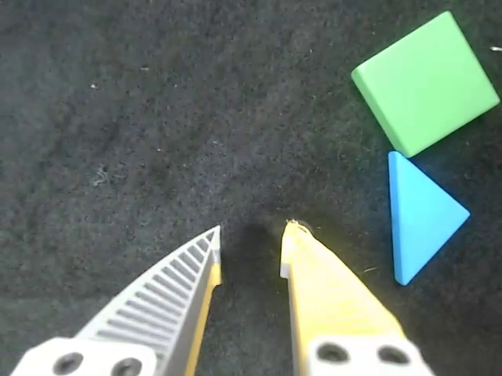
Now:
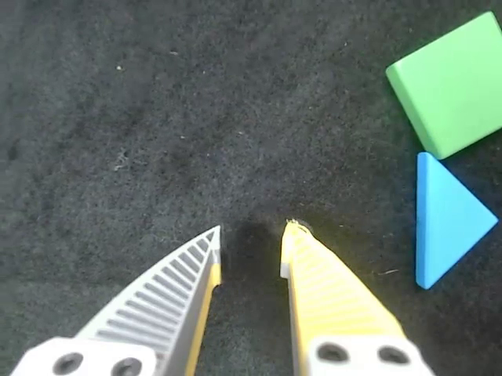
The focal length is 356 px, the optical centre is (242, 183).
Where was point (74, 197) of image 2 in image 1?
[58, 214]
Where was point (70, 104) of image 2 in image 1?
[49, 124]
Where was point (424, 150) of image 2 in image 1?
[394, 149]
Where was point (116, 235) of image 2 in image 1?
[100, 248]
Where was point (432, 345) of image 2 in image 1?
[416, 340]
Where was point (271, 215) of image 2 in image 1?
[249, 221]
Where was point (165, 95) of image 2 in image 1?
[139, 110]
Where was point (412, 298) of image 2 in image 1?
[393, 294]
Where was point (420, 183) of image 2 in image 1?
[391, 182]
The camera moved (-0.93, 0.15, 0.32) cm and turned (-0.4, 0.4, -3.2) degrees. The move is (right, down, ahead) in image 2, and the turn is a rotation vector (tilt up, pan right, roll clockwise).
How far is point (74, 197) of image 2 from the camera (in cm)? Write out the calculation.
Match in image 1: (58, 214)
Lens distortion: small
Corrected for the turn = (58, 214) rotated by (0.4, -0.4, 3.2) degrees = (54, 201)
Shift in x = 54 - 74 = -20 px
Pixels from centre = 54 - 242 = -188 px
Depth = (focal length * move right - pixels from centre * move ahead) / shift = (356 * (-0.93) - (-188) * 0.32) / (-20) = (-331.08 - (-60.16)) / (-20) = -270.92 / (-20) = 13.5 cm
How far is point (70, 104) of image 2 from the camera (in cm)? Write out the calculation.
Match in image 1: (49, 124)
Lens distortion: small
Corrected for the turn = (49, 124) rotated by (0.4, -0.4, 3.2) degrees = (49, 110)
Shift in x = 49 - 70 = -21 px
Pixels from centre = 49 - 242 = -193 px
Depth = (focal length * move right - pixels from centre * move ahead) / shift = (356 * (-0.93) - (-193) * 0.32) / (-21) = (-331.08 - (-61.76)) / (-21) = -269.32 / (-21) = 12.8 cm
